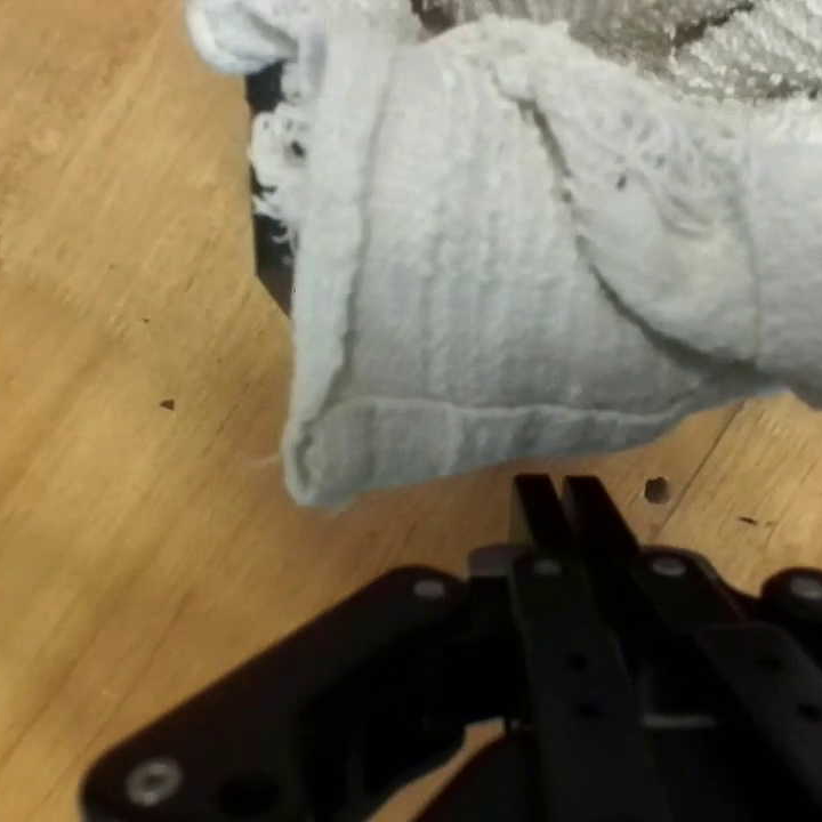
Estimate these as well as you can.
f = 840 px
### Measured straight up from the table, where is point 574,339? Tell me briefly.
It's 15.6 centimeters up.

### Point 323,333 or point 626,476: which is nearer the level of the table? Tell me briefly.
Point 626,476 is lower.

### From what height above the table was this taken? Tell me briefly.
The camera is at 27.9 centimeters.

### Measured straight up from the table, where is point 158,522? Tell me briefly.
Its height is 0.0 centimeters.

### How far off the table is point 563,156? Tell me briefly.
Its height is 16.0 centimeters.

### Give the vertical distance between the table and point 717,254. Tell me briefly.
Its height is 16.2 centimeters.

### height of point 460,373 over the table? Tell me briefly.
It's 15.3 centimeters up.

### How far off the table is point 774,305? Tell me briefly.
Its height is 16.4 centimeters.

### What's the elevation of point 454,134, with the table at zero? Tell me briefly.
It's 16.0 centimeters up.

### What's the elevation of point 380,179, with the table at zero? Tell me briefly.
It's 16.1 centimeters up.

